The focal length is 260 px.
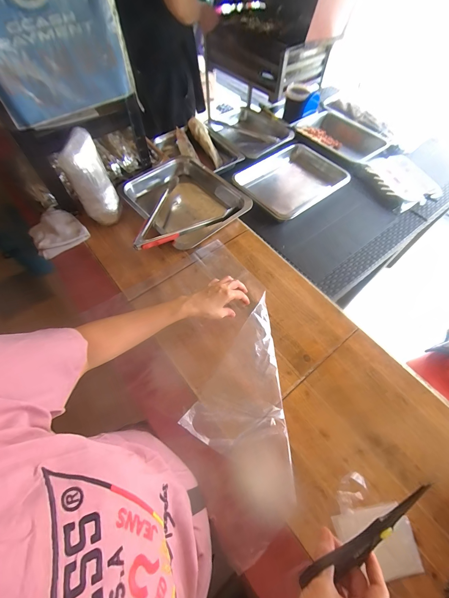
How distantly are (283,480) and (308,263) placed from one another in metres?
0.602

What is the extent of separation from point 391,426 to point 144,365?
0.523m

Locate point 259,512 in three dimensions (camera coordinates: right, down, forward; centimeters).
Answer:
(6.0, 36.8, 44.3)

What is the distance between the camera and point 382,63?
136.0 cm

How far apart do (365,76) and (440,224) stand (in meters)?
1.151

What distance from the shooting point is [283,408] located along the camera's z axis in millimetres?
529

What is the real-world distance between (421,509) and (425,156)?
130.8 centimetres

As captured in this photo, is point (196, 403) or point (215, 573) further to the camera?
point (215, 573)

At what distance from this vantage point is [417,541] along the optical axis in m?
0.434

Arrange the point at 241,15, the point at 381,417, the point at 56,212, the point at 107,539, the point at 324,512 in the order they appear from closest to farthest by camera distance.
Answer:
1. the point at 107,539
2. the point at 324,512
3. the point at 381,417
4. the point at 56,212
5. the point at 241,15

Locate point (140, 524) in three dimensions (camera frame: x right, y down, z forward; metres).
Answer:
(-0.074, 0.200, 0.227)

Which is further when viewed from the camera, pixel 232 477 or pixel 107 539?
pixel 232 477

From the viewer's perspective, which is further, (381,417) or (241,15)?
(241,15)

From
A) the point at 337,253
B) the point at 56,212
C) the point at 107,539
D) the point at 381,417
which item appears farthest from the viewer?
the point at 337,253

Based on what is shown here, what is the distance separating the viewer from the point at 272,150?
102.4 centimetres

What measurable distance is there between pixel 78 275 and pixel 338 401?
0.685 meters

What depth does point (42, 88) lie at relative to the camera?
0.508m

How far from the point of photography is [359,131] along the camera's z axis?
117.1 cm

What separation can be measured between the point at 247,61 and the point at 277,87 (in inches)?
8.07

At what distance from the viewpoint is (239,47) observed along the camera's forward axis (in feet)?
3.851

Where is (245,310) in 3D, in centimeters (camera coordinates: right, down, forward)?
(5.1, 2.8, 63.6)

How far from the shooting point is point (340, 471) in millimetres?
479

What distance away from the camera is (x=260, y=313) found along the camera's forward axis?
593 millimetres
